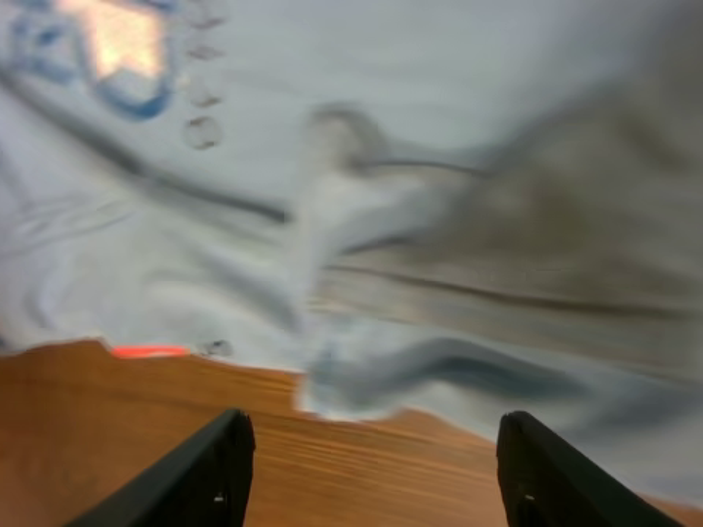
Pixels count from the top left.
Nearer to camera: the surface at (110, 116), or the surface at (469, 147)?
the surface at (469, 147)
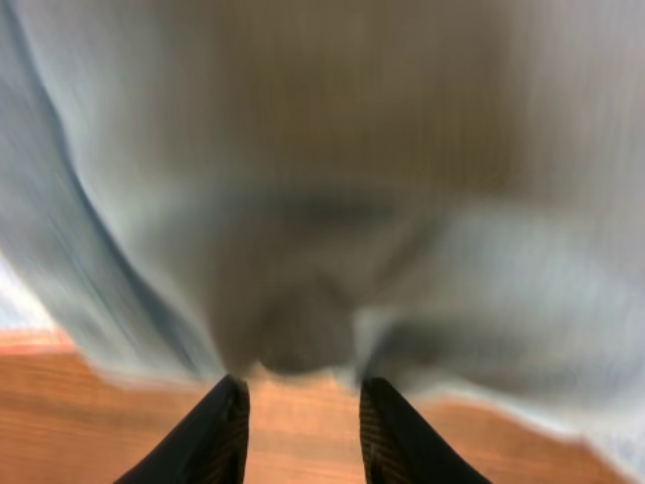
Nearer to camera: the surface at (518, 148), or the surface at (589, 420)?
the surface at (518, 148)
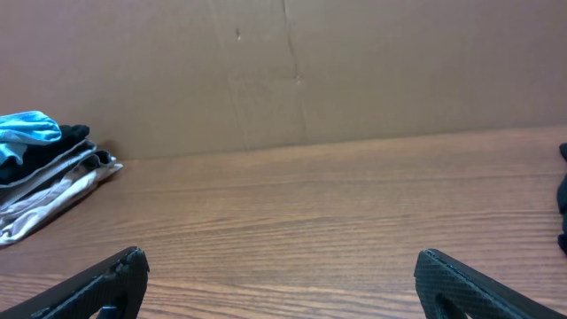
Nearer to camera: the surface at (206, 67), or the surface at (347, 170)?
the surface at (347, 170)
